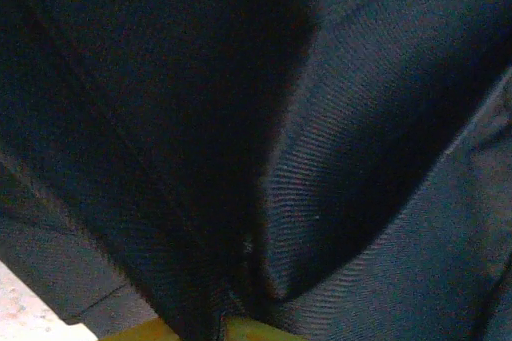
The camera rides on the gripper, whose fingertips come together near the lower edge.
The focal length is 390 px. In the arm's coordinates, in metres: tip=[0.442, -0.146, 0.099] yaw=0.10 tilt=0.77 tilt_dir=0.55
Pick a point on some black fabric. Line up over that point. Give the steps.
Black fabric: at (209, 254)
Where the gripper would land: (204, 336)
Gap right in the image ≈ 0.002 m
Gap up in the image ≈ 0.020 m
Image right, in the arm's axes = (cos(yaw), sin(yaw)) = (cos(0.10), sin(0.10)) = (0.995, 0.100)
Image up, in the arm's axes = (-sin(yaw), cos(yaw)) = (-0.100, 0.995)
Move = gap right * image right + gap up * image up = 0.002 * (0.995, 0.100) + 0.020 * (-0.100, 0.995) = (0.000, 0.020) m
New position = tip + move = (0.442, -0.146) + (0.000, 0.020) = (0.442, -0.126) m
Length of the move = sqrt(0.000^2 + 0.020^2) = 0.02000 m
Lined up already (within 0.02 m)? 0.02000 >= 0.02, so no
